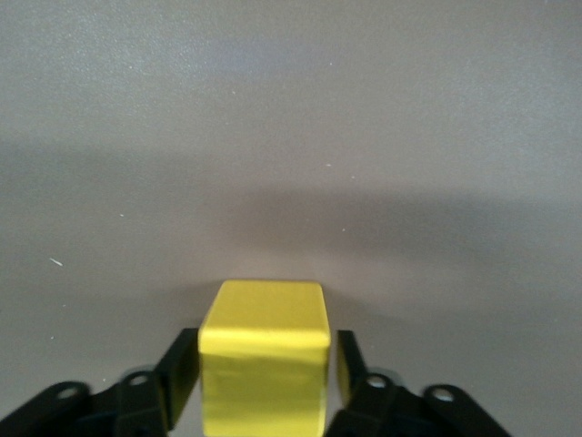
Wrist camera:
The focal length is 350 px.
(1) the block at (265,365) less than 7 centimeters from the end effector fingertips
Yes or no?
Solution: yes
